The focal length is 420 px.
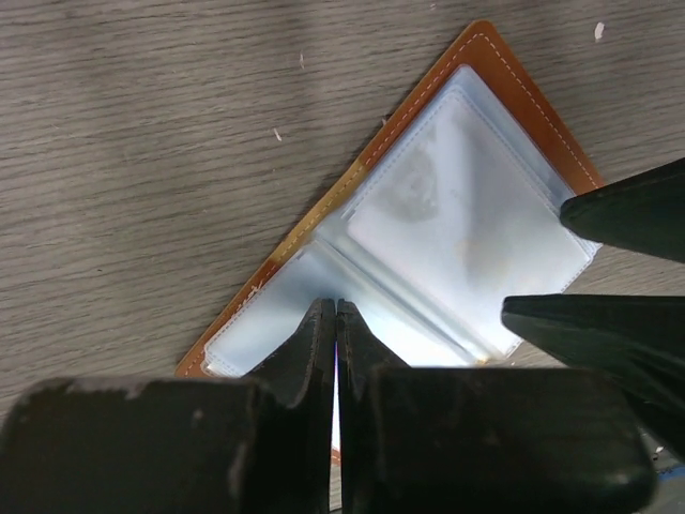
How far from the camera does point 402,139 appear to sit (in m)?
0.134

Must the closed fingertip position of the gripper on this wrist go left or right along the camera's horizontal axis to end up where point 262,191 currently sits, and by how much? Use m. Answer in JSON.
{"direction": "left", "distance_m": 0.023}

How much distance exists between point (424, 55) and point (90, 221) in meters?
0.114

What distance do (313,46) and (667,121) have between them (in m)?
0.138

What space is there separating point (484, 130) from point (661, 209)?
5.6cm

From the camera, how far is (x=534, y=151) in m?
0.145

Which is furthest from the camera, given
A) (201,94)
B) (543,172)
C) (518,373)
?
(543,172)

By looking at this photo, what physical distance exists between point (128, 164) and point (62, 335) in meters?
0.063

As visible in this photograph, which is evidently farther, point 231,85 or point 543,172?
point 543,172

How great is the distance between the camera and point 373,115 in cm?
13.4

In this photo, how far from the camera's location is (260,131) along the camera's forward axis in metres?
0.128

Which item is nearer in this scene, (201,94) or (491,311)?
(201,94)

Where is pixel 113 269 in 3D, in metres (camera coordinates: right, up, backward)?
(-0.073, -0.003, -0.133)

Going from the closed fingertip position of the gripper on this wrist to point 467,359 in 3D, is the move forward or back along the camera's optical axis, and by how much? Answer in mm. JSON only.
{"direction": "forward", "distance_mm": 21}

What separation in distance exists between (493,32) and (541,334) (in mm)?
94

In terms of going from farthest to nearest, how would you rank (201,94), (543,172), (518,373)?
(543,172)
(201,94)
(518,373)

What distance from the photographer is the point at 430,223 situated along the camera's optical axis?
0.471 feet

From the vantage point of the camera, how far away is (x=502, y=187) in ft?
0.478

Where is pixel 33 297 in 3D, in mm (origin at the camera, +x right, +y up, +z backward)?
(-98, -12, -131)

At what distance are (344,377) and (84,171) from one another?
97mm

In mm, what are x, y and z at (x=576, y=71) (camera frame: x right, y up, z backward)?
(80, 65, -143)

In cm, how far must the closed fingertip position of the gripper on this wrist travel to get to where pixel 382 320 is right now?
2.0

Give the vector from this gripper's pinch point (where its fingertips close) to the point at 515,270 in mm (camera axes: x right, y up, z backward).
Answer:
(68, 14, -9)

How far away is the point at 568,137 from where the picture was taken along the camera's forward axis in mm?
148

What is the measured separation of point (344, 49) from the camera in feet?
0.408

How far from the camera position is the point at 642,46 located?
145 mm
